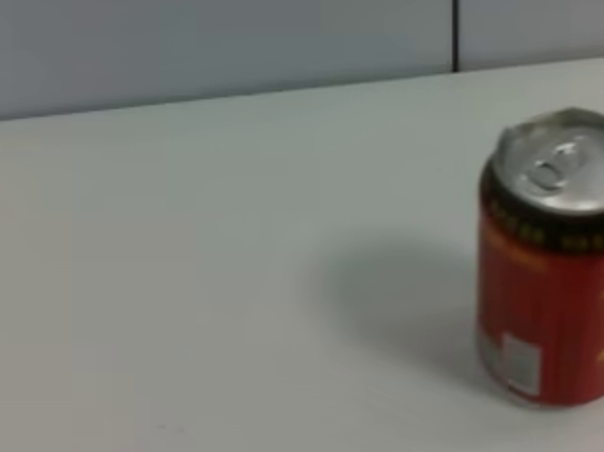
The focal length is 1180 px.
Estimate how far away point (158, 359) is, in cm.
48.8
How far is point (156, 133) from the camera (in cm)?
59.7
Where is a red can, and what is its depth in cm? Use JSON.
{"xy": [566, 262], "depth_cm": 40.3}
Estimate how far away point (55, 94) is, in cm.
60.9
